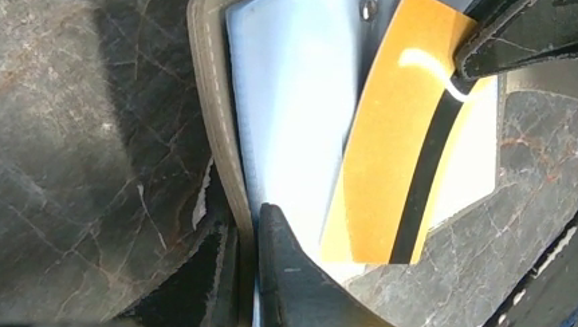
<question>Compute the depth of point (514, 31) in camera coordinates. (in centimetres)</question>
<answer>17.5 centimetres</answer>
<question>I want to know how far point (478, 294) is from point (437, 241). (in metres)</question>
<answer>0.052 metres</answer>
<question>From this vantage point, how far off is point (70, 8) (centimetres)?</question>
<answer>11.5 centimetres</answer>
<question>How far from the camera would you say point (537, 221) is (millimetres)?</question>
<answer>294 millimetres</answer>
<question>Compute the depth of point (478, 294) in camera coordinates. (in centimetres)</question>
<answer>27.0 centimetres</answer>
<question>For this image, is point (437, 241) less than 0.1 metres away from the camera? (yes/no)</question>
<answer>no</answer>
